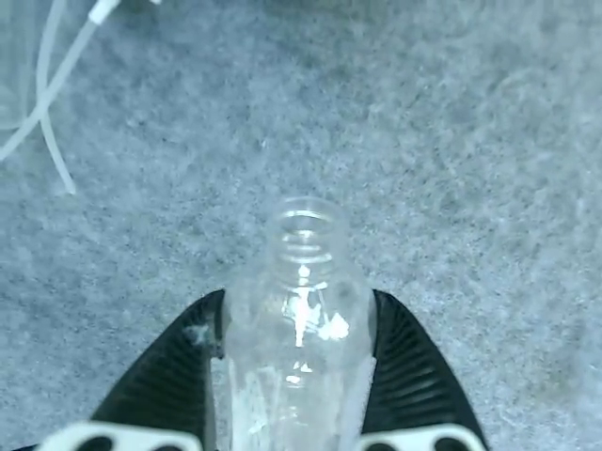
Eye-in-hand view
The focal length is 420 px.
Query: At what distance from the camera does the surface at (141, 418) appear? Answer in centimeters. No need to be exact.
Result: 8
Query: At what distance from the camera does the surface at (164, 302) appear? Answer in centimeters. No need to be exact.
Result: 19
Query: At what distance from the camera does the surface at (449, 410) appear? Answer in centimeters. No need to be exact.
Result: 8
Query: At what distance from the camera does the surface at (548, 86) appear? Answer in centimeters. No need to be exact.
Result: 15
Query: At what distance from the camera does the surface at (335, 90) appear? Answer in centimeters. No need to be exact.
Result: 15
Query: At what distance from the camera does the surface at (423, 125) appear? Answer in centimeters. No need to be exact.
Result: 16
